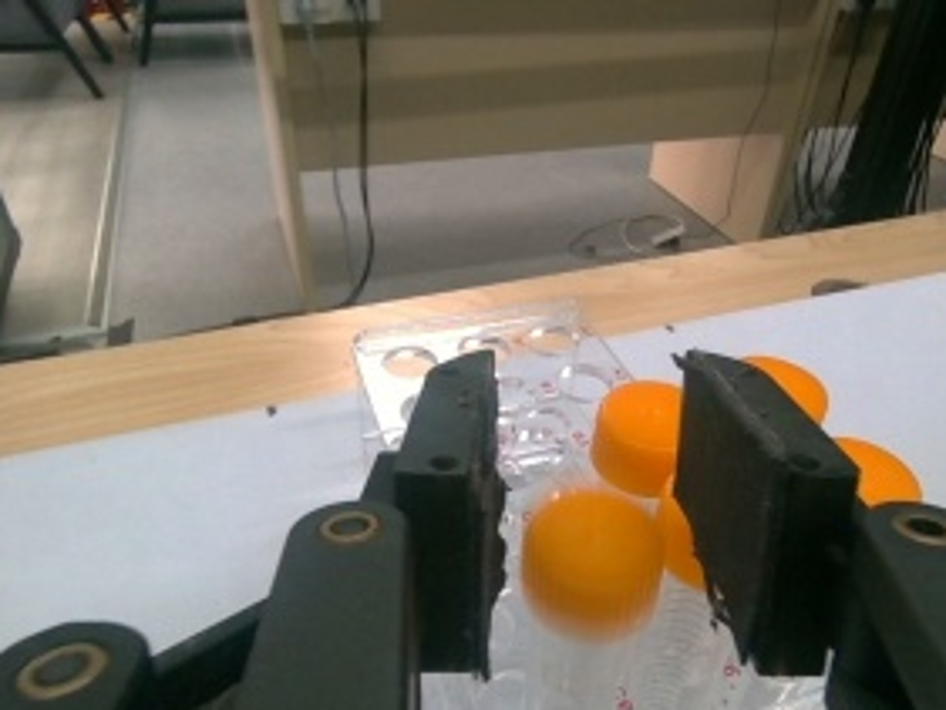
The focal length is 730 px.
Question: I need to know whether the orange cap located at (x=590, y=563) is narrow enough for fingers that open to 0.8 cm. Is it? Reply YES or NO.
Answer: NO

Question: Getting the orange-capped tube located at (x=890, y=482) to the orange cap located at (x=590, y=563) means moving it which way on screen, right or left?
Answer: left

